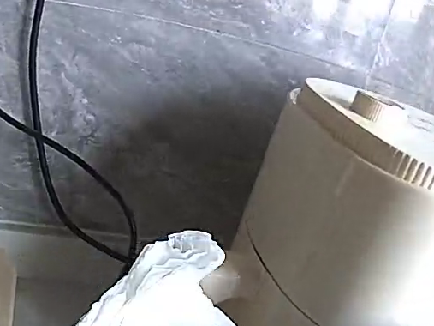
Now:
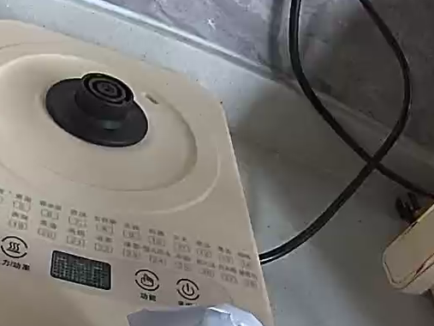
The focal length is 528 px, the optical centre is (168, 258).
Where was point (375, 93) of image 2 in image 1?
[145, 218]
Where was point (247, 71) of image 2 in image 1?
[34, 234]
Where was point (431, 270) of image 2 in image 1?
out of view
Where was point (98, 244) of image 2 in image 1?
out of view
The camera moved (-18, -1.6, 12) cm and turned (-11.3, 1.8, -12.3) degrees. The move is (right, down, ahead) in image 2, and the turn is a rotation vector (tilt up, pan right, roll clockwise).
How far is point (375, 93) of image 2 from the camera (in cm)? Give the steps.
Match in image 1: (145, 218)
Lens distortion: too large to triangulate
Depth ≈ 37.6 cm
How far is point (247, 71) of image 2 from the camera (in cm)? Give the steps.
Match in image 1: (34, 234)
Lens distortion: too large to triangulate
Depth ≈ 34.8 cm
